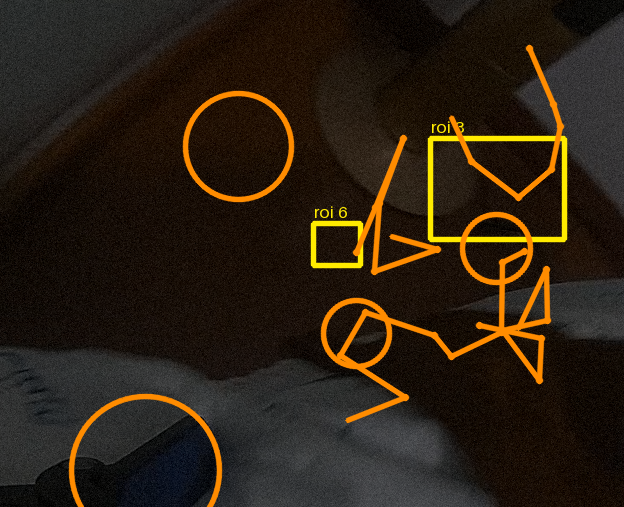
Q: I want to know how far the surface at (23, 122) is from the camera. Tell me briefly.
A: About 49.3 cm.
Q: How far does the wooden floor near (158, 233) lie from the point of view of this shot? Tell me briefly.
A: 75.3 cm from the camera.
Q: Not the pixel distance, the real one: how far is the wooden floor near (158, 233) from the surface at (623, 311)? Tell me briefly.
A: Around 58.9 cm.
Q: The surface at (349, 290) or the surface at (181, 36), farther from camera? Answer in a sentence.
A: The surface at (349, 290) sits farther back.
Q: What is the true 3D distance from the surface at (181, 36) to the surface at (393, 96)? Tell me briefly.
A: Best guess: 37.4 cm.
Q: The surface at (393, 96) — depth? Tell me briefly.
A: Looks like 93.9 cm.
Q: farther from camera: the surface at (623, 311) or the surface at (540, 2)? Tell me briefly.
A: The surface at (540, 2), I'd say.
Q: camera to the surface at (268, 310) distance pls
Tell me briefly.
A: Roughly 78.8 cm from the viewpoint.
